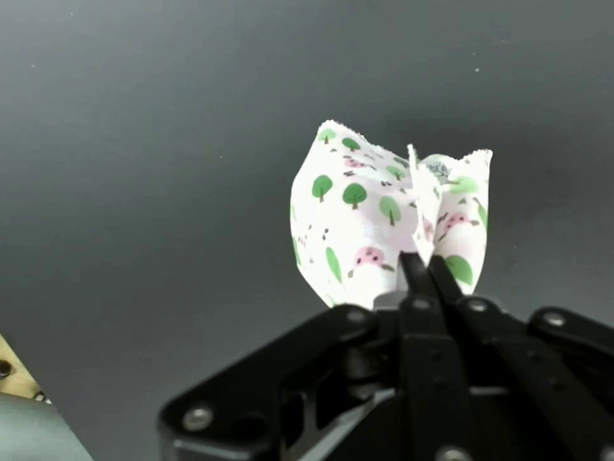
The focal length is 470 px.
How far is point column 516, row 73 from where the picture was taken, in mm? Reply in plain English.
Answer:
Point column 516, row 73 is at a depth of 384 mm.
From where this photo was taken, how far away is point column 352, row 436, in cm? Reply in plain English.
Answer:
The camera is separated from point column 352, row 436 by 8.4 cm.
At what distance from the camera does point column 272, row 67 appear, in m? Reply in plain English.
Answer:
From the lens, point column 272, row 67 is about 0.406 m away.
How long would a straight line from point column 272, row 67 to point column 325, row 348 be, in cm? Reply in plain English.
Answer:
The distance of point column 272, row 67 from point column 325, row 348 is about 34.3 cm.
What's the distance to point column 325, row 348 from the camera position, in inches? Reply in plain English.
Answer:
The camera is separated from point column 325, row 348 by 4.2 in.
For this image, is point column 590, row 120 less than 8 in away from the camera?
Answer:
Nope.
